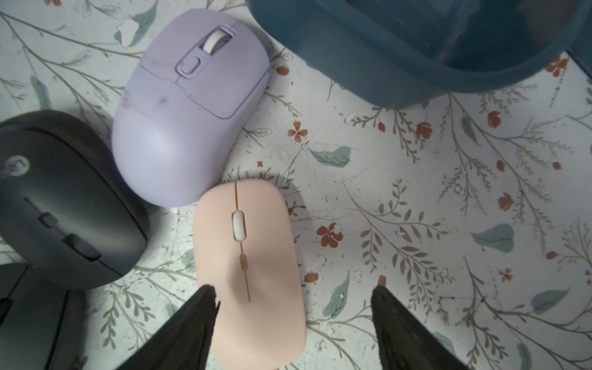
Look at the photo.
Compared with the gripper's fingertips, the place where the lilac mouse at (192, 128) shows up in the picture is higher.
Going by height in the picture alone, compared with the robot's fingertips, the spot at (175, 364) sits lower.
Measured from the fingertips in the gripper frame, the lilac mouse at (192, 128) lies 5 cm left, 6 cm up and 4 cm forward.
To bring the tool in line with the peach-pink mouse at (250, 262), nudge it left.
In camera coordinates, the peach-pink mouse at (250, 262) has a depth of 12 cm.
